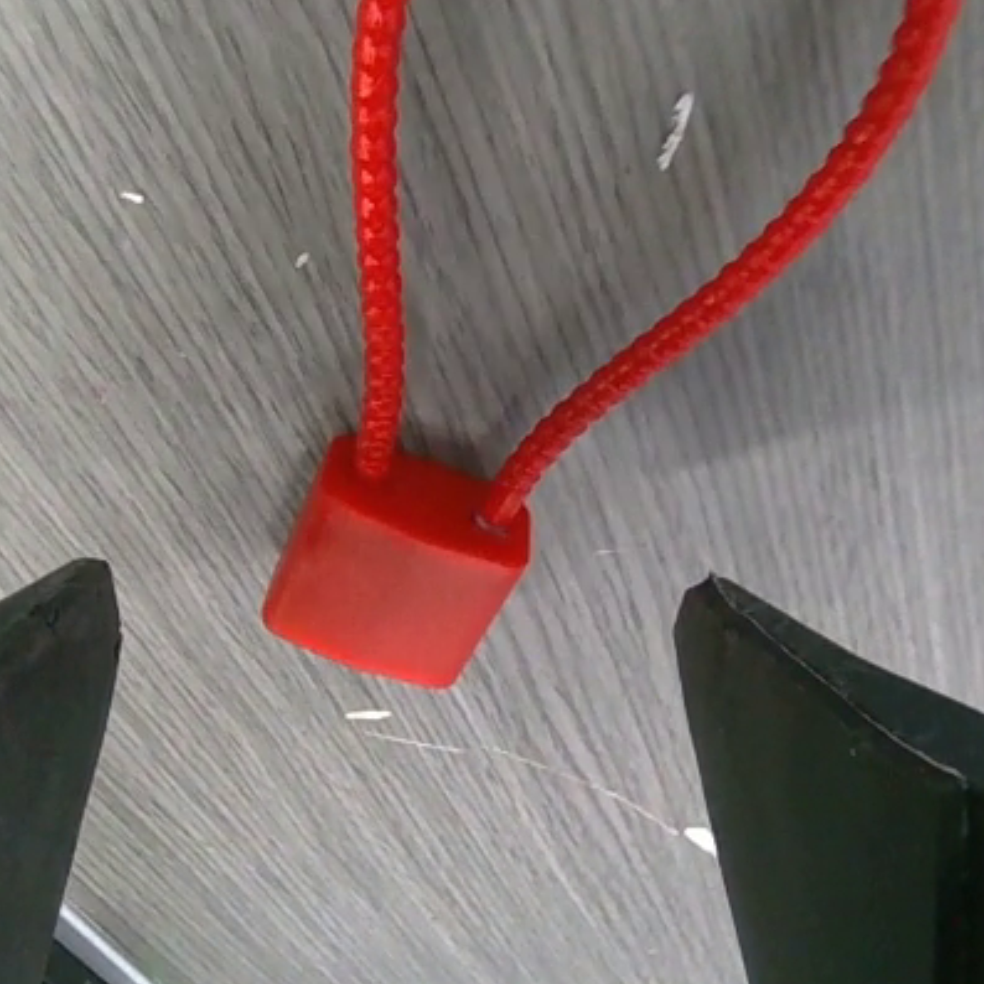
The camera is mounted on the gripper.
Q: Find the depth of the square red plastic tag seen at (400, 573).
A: 16.1 cm.
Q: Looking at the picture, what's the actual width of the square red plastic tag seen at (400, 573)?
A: 3.4 cm.
